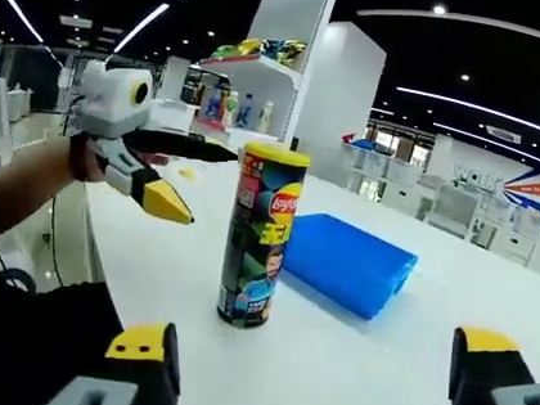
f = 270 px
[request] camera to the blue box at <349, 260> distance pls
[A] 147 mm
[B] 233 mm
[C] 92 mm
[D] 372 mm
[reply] [D] 372 mm
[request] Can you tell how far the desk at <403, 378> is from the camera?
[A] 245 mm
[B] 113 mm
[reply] [A] 245 mm
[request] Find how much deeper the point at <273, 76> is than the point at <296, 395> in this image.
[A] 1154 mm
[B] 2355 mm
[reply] [A] 1154 mm
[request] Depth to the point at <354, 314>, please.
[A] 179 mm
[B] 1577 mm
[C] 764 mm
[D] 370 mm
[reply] [D] 370 mm
